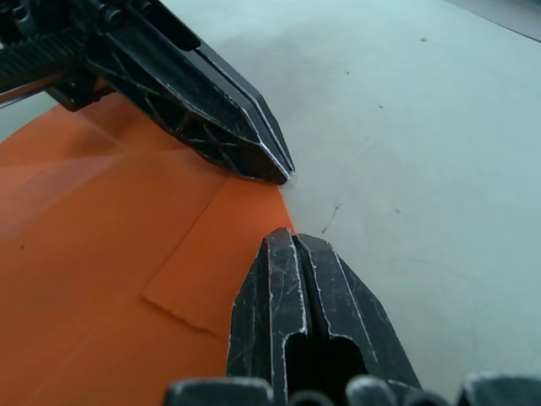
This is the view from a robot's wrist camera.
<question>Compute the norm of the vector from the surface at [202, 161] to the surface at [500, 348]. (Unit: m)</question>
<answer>The straight-line distance between the surface at [202, 161] and the surface at [500, 348] is 0.108 meters.</answer>
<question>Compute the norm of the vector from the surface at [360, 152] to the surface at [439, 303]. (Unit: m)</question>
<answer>The straight-line distance between the surface at [360, 152] and the surface at [439, 303] is 0.063 meters.</answer>
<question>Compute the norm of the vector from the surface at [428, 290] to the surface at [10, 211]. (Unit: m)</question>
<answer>The straight-line distance between the surface at [428, 290] and the surface at [10, 211] is 0.141 meters.</answer>
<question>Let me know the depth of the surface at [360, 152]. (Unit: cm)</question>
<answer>The camera is separated from the surface at [360, 152] by 13.1 centimeters.</answer>
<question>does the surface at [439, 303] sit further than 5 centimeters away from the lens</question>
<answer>Yes</answer>
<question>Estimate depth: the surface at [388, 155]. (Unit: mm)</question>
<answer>Measured from the camera, the surface at [388, 155] is 131 millimeters away.</answer>
